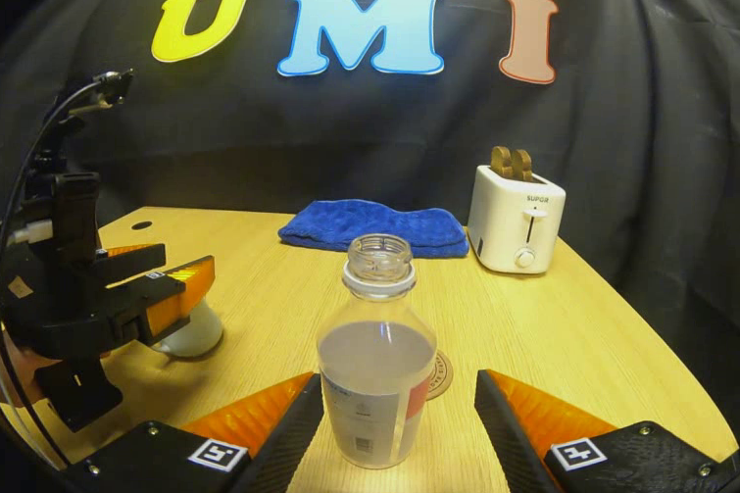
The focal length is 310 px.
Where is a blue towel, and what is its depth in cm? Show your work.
Pixel: (333, 221)
Edges: (290, 221), (465, 234)
Apparent span = √((465 - 290)² + (234 - 221)²) = 175 px
Actual span ≈ 31.1 cm
Distance from the camera = focal length × actual span / apparent span = 310 × 31.1 / 175 = 55.1 cm
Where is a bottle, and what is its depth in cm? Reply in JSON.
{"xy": [377, 341], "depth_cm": 13.3}
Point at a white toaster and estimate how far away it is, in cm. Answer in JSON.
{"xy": [517, 206], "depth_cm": 41.2}
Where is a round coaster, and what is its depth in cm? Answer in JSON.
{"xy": [442, 370], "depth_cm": 27.3}
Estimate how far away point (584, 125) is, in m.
0.547
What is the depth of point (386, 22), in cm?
46.5
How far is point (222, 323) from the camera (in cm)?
31.2
